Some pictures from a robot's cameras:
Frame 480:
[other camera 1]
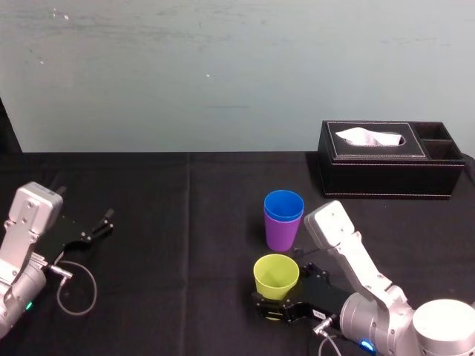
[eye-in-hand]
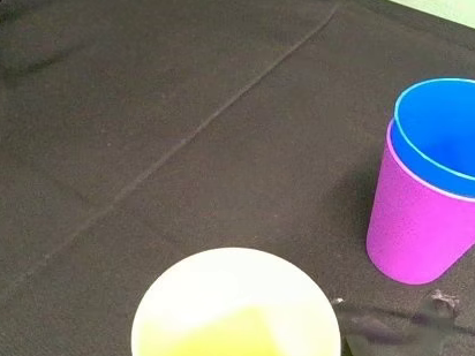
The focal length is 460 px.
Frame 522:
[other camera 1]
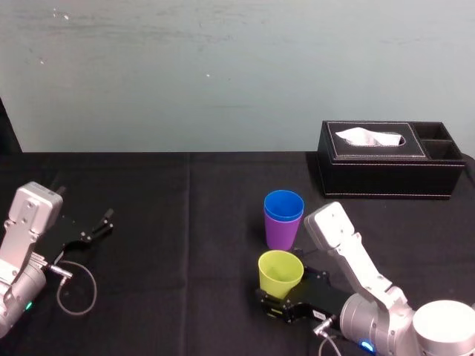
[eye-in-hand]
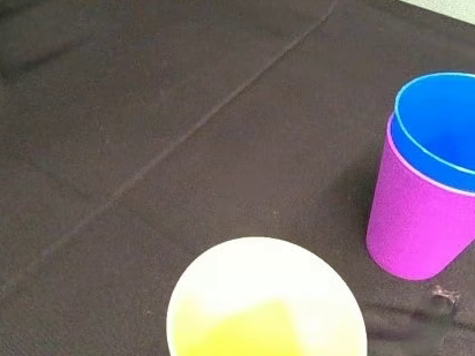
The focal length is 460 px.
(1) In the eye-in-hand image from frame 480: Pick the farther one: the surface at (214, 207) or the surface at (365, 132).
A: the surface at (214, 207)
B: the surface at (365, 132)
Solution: B
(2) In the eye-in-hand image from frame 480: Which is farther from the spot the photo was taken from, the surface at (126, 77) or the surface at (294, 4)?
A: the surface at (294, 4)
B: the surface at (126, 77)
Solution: A
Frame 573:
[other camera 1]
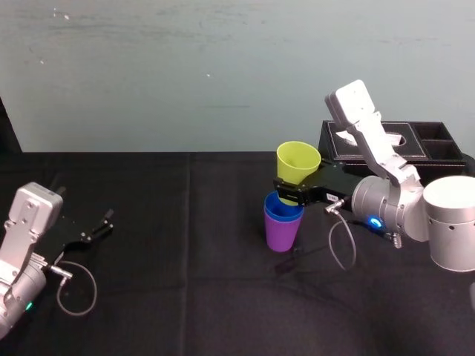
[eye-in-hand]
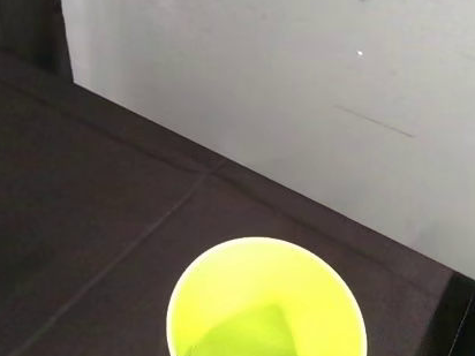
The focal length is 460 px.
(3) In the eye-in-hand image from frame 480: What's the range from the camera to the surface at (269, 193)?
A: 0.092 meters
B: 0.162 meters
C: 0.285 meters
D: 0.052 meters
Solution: C
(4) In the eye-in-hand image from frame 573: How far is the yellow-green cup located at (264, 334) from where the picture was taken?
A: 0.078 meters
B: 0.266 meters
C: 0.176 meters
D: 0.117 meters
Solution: C
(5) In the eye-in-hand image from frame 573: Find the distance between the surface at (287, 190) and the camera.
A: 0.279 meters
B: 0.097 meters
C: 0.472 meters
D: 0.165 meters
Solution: C
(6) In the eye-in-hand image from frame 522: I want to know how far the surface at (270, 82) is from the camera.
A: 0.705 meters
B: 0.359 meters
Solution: B
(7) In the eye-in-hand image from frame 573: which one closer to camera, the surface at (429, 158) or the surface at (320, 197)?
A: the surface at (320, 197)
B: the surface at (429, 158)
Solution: B
